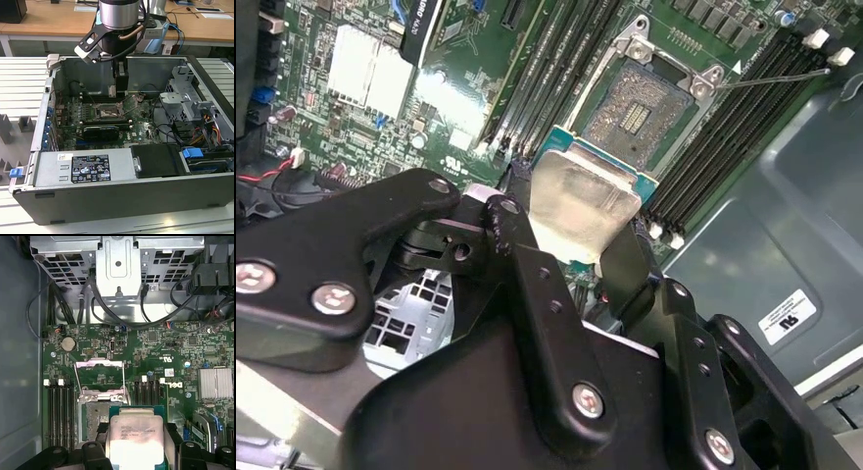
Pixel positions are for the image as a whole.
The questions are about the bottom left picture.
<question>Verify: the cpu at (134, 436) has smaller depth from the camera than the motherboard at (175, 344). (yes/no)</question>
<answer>yes</answer>
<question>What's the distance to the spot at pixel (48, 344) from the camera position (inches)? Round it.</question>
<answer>11 inches</answer>
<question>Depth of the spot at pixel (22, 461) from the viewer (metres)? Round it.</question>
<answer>0.24 metres</answer>
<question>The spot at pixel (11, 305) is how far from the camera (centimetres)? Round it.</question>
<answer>22 centimetres</answer>
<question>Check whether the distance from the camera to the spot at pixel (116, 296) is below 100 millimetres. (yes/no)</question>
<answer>no</answer>
